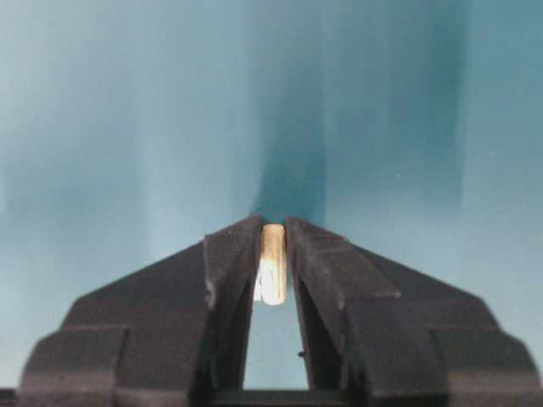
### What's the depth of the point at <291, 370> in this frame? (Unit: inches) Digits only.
7.3

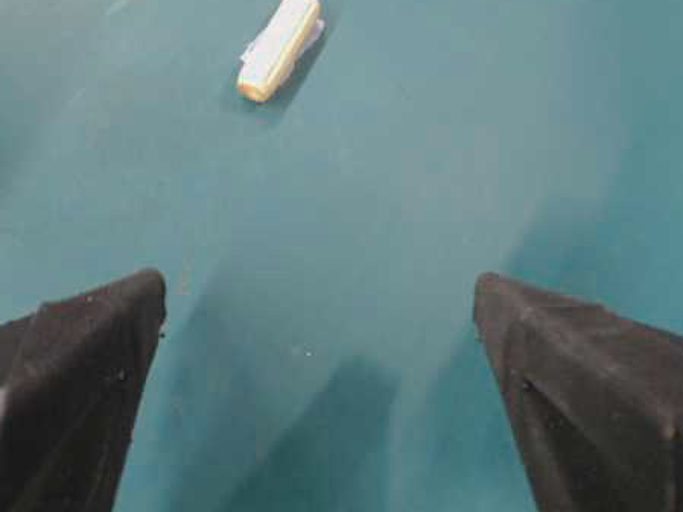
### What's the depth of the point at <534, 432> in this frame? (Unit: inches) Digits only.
5.2

